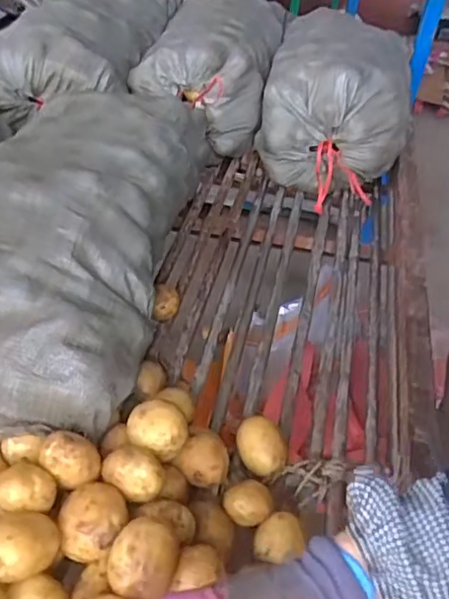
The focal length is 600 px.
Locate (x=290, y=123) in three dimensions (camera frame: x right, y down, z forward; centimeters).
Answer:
(13.2, -35.1, 117.8)

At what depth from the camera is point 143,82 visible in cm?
125.7

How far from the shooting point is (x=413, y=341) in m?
0.880

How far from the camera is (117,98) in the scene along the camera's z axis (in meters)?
1.051

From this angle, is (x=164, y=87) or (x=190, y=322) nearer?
(x=190, y=322)

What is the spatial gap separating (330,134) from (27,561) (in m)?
0.915

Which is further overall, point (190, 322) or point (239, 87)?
point (239, 87)

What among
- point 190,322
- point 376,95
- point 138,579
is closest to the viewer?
point 138,579

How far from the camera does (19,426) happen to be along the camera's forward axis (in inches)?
25.43

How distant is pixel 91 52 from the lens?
1201 mm

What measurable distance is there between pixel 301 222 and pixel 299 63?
13.22 inches

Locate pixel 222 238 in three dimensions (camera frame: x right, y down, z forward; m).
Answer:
(-0.004, -0.122, 1.176)

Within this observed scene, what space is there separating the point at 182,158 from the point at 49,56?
1.434ft

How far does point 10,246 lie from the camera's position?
2.412 feet

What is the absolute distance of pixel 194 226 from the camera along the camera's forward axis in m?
1.179

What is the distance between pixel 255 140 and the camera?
51.12 inches

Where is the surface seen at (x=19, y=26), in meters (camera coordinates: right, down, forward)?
(-0.445, -0.593, 1.235)

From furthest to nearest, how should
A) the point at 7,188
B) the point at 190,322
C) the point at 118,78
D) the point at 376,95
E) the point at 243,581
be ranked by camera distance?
the point at 118,78, the point at 376,95, the point at 190,322, the point at 7,188, the point at 243,581

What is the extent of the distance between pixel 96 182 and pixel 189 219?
0.376 metres

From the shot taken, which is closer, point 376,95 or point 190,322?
point 190,322

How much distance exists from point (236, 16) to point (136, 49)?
0.850ft

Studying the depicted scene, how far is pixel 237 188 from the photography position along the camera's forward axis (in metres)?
1.328

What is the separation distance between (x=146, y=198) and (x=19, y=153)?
0.199 m
